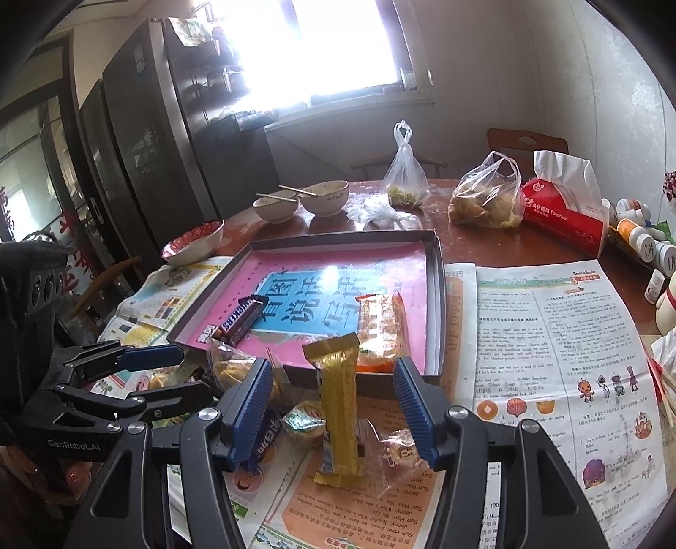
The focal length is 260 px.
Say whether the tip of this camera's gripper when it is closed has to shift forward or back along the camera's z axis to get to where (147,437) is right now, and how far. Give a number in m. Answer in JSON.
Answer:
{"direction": "back", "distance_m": 0.072}

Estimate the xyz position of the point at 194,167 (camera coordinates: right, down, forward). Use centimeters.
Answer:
(-55.1, -49.8, 81.9)

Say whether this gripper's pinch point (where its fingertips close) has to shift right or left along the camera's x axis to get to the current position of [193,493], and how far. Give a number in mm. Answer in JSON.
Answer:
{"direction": "left", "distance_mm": 35}

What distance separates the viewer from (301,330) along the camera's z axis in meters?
0.272

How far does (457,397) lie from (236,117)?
3.703 feet

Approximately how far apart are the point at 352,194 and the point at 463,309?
0.483 m

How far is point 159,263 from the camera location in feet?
3.871

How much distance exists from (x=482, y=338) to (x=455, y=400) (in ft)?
0.242

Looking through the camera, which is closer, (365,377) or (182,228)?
(365,377)

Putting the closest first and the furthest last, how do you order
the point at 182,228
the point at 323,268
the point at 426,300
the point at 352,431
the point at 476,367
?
the point at 352,431 < the point at 476,367 < the point at 426,300 < the point at 323,268 < the point at 182,228

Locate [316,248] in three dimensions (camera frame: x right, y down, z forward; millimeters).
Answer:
(-29, -71, 393)

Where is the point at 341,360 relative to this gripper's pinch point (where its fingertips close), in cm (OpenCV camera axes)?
(0.2, 0.5, 3.4)

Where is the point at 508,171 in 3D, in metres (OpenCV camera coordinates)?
(0.304, -0.217, 0.344)

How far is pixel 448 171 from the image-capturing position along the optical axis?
1108 millimetres

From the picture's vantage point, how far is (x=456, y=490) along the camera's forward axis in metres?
0.045

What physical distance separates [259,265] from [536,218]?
0.480 m

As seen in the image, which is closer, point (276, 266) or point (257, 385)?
point (257, 385)

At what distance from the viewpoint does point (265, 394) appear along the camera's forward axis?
105 millimetres

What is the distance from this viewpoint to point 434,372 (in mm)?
203

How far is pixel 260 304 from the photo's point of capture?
1.003 ft

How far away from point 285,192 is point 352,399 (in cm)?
56.2

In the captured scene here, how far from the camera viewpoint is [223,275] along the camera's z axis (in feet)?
1.198

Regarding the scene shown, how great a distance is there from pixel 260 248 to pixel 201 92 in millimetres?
940

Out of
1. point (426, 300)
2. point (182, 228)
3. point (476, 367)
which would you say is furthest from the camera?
point (182, 228)

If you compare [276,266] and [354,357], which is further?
[276,266]

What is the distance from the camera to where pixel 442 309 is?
221 mm

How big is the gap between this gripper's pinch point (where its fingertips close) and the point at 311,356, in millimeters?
48
